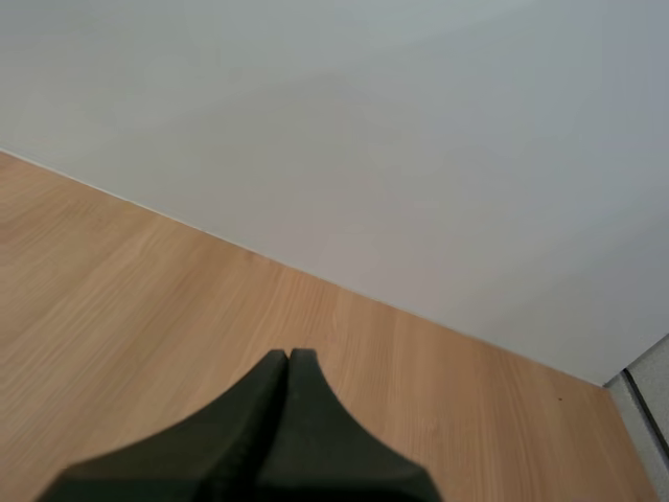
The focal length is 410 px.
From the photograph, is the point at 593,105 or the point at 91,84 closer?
the point at 593,105

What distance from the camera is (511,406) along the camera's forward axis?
493 mm

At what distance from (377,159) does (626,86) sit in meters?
0.24

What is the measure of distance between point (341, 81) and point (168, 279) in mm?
290

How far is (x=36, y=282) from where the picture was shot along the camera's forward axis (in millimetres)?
404

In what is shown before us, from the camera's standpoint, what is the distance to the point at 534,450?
0.45m

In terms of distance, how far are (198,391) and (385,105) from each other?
1.094 ft

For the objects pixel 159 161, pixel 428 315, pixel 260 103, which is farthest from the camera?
pixel 428 315

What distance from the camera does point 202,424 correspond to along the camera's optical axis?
6.9cm

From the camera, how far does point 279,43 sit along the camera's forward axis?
1.293ft

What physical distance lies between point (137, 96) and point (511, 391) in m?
0.57

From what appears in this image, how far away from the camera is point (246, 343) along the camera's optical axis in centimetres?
43.5

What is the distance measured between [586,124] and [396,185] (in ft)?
0.63

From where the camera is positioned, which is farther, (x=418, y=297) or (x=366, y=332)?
(x=418, y=297)

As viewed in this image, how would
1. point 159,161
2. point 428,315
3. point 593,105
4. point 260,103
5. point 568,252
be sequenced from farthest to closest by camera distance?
point 428,315 > point 159,161 > point 568,252 > point 260,103 > point 593,105

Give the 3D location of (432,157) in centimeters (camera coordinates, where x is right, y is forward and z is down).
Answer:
(10.2, 43.2, -10.4)

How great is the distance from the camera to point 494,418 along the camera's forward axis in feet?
1.54

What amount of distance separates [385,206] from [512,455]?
0.31 metres

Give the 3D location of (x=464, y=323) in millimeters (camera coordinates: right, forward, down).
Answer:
(175, 556, 94)

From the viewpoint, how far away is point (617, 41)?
0.35 metres

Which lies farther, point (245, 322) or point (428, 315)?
point (428, 315)

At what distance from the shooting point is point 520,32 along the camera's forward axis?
13.94 inches

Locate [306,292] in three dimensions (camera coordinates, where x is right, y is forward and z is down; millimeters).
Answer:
(-39, 526, 48)
